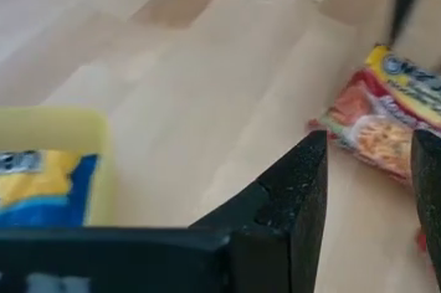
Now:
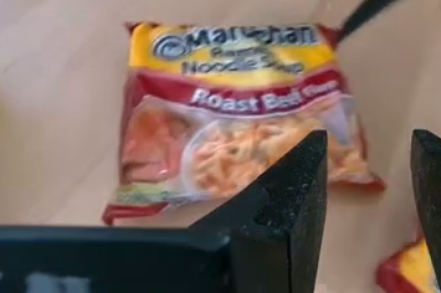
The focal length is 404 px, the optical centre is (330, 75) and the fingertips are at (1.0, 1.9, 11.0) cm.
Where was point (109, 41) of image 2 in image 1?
[192, 113]
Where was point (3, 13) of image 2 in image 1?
[109, 100]
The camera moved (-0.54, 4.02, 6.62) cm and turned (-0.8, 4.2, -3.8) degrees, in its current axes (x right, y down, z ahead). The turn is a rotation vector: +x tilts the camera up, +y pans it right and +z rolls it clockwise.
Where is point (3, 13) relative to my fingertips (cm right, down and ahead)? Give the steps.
Same point in image 1: (109, 100)
Lens distortion: small
Corrected for the turn = (109, 100) rotated by (0.8, -4.2, 3.8) degrees = (68, 79)
Parallax in y = 79 - 13 = 66 px
Pixels from centre = 79 - 75 = 4 px
Depth = (focal length * move down - pixels from centre * move ahead) / parallax = (404 * 4.02 - 4 * 6.62) / 66 = (1624.08 - 26.48) / 66 = 1597.6 / 66 = 24.2 cm
Right of the camera ≈ -19.9 cm
Down from the camera ≈ -3.8 cm
Offset = (right, down, depth) - fingertips = (-19.9, -3.8, 24.2) - (1.0, 1.9, 11.0) = (-20.9, -5.7, 13.2) cm
Between the fingers? no
